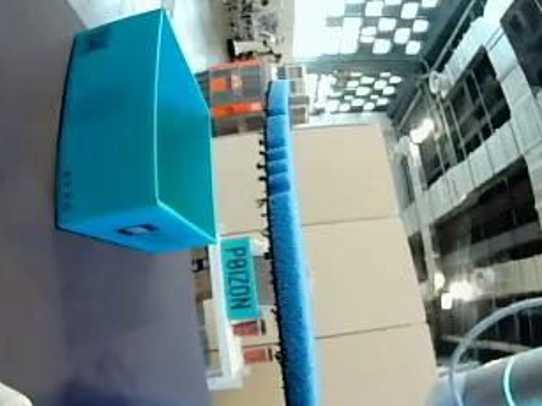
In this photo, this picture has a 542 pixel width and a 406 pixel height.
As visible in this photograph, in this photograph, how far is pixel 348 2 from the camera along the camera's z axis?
6.678m

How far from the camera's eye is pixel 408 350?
2108 mm

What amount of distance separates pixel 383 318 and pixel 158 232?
2030 millimetres

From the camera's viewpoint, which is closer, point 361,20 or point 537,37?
point 537,37

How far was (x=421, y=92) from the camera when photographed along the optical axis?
8.275 meters

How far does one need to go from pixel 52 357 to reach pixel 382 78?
29.066 feet

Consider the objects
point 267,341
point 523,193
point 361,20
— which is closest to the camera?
point 267,341

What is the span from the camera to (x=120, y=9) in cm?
245.7

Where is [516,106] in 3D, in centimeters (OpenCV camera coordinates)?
(388.9, -182.1, 506.9)

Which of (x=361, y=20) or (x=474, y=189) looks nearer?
(x=474, y=189)

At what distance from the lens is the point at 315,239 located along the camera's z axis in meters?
2.538

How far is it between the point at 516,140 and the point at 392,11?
372.8cm

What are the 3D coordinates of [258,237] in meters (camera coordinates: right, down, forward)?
(-0.086, 0.237, 2.583)

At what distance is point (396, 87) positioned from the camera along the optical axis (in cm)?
828.3

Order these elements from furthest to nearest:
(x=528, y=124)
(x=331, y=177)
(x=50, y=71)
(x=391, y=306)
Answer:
1. (x=528, y=124)
2. (x=331, y=177)
3. (x=391, y=306)
4. (x=50, y=71)

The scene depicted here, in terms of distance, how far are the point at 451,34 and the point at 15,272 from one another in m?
8.805

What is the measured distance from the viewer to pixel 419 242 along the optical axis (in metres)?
7.934

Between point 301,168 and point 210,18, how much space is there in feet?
16.323

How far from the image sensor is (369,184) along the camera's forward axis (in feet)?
8.867

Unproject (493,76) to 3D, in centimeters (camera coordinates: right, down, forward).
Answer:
(399.8, -262.2, 588.0)

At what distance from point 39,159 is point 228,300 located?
1.490m

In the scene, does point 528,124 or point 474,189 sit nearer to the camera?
point 528,124

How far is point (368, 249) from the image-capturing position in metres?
2.474
